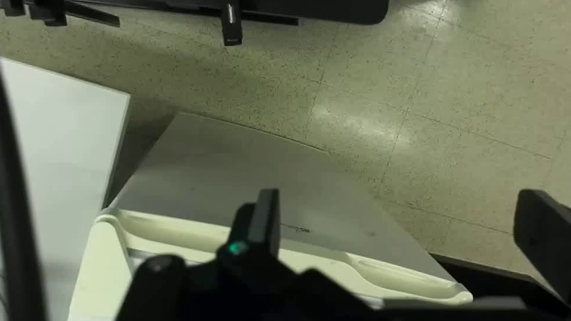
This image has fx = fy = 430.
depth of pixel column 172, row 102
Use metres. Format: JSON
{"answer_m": 1.320}

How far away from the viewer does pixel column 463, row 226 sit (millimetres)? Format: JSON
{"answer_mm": 1560}

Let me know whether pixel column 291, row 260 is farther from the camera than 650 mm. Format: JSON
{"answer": false}

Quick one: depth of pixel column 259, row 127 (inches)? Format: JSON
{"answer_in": 54.0}

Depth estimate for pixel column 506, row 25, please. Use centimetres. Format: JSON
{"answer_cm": 140.8}

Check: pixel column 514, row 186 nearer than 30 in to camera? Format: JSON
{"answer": false}

